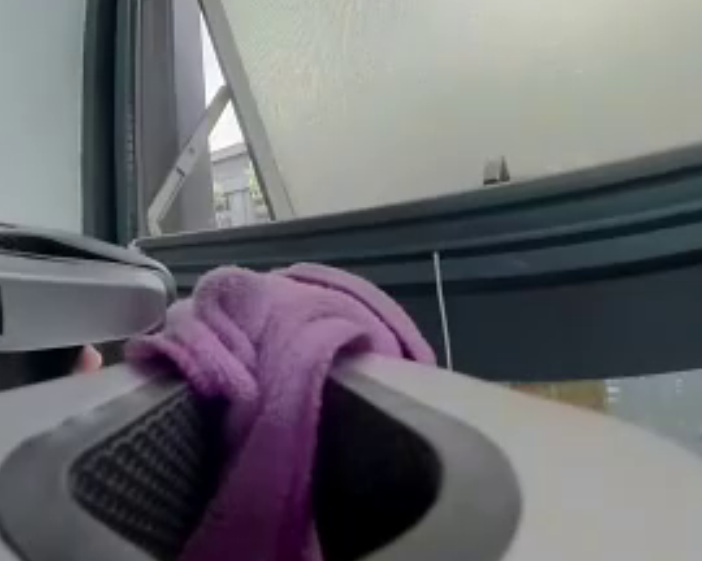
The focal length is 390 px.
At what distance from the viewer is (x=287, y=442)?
8.8 cm

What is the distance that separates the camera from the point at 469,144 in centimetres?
47.9

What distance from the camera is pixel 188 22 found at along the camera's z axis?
1.775ft

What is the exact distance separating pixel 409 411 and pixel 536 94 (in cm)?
46.4

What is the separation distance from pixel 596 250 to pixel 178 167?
543 millimetres

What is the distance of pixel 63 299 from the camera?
123 millimetres

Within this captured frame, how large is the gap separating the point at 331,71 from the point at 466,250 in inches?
15.37

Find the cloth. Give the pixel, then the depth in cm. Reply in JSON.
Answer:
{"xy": [263, 370], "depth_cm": 9.4}

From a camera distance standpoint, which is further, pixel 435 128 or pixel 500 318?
pixel 435 128

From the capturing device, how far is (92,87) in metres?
0.442

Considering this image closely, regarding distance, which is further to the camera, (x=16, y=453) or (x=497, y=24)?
(x=497, y=24)

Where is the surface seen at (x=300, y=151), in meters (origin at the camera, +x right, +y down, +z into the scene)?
(-0.076, -0.196, 0.586)

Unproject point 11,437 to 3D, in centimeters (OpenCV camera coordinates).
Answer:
(-5.1, 3.0, 5.1)

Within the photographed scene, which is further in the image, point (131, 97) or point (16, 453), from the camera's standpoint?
point (131, 97)

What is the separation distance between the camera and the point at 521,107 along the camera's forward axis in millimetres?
434

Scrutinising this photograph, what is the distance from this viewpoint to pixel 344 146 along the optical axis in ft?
1.809

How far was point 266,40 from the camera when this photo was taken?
0.535 m

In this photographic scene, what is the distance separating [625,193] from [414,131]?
33.9 centimetres
